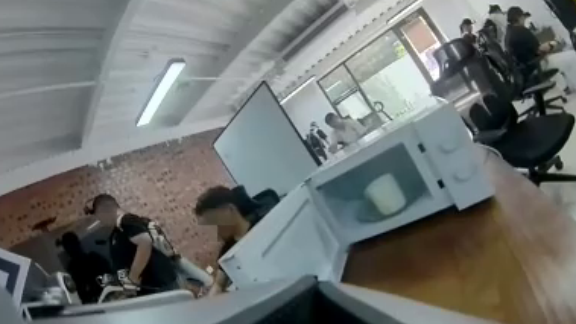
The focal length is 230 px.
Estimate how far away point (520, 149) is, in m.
1.051
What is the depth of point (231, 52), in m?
3.101
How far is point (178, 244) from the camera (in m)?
2.871
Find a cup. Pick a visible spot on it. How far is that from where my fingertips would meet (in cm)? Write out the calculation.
Where the fingertips would meet: at (304, 265), depth ≈ 10.7 cm
Cup: at (383, 200), depth ≈ 61.4 cm
Forward = object depth − fingertip depth = 61.4 − 10.7 = 50.7 cm
Right of the fingertips ≈ 18.8 cm
Down from the fingertips ≈ 6.4 cm
Distance = √(forward² + right² + down²) = √(50.7² + 18.8² + 6.4²) = 54.5 cm
